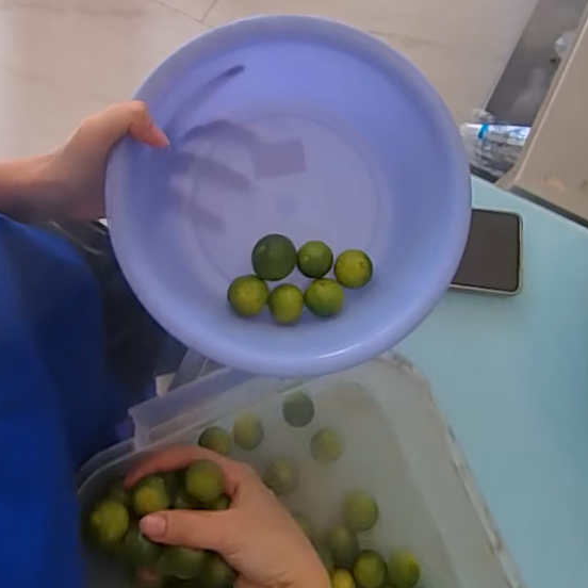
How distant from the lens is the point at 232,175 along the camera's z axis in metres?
0.447

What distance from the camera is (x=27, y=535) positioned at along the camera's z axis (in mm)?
277

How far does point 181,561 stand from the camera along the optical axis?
424 mm

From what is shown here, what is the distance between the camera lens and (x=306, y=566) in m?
0.421

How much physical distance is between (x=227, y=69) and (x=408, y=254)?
0.179m

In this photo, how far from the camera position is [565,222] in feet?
1.833

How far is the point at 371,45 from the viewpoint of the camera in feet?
1.206

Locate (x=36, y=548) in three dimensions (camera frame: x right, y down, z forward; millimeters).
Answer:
(-113, 107, 283)

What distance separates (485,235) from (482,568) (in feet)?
0.902

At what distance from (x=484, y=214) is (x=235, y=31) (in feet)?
0.982

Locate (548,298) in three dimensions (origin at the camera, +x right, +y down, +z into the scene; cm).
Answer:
(25.0, -0.1, 60.8)

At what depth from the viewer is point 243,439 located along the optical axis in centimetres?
50.7

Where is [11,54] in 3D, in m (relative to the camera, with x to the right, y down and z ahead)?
(-0.666, -0.566, 1.320)

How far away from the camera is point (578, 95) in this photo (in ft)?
2.355

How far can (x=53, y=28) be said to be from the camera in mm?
1338

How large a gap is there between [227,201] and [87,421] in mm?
177

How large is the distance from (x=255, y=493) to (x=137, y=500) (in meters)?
0.081

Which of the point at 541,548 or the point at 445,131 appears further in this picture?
the point at 541,548

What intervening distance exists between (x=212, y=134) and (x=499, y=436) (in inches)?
16.96
